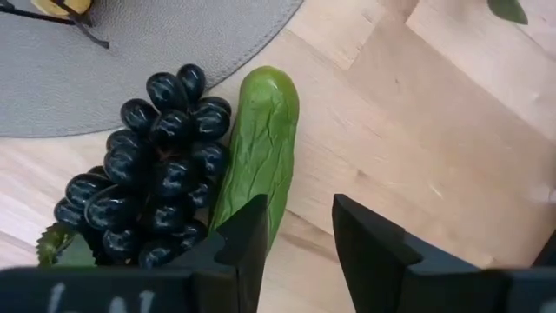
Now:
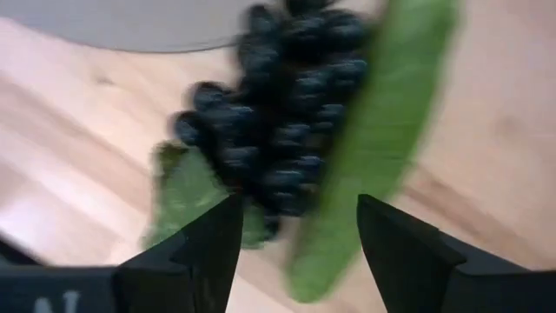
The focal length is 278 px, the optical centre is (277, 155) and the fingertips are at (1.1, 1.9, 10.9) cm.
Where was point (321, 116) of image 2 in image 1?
[196, 193]
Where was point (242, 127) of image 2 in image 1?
[117, 216]
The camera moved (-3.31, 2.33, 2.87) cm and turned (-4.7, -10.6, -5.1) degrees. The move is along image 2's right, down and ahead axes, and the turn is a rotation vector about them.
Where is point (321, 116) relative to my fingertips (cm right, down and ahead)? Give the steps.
Match in image 1: (196, 193)
Lens distortion: small
Corrected for the turn = (196, 193) rotated by (4.7, 10.6, 5.1) degrees = (248, 164)
Parallax in x = 248 - 321 = -73 px
Pixels from centre = 248 - 277 = -29 px
Depth = (focal length × move right - pixels from centre × move ahead) / parallax = (278 × (-3.31) - (-29) × 2.87) / (-73) = (-920.18 - (-83.23)) / (-73) = -836.95 / (-73) = 11.5 cm
Right of the camera = (x - centre x) × depth / focal length = (321 - 277) × 11.5 / 278 = 1.8 cm
Down from the camera = (y - centre y) × depth / focal length = (116 - 155) × 11.5 / 278 = -1.6 cm
From the fingertips = (right, down, depth) - fingertips = (1.8, -1.6, 11.5) - (1.1, 1.9, 10.9) = (0.7, -3.5, 0.6) cm
Would closing now pinch that exact spot? no
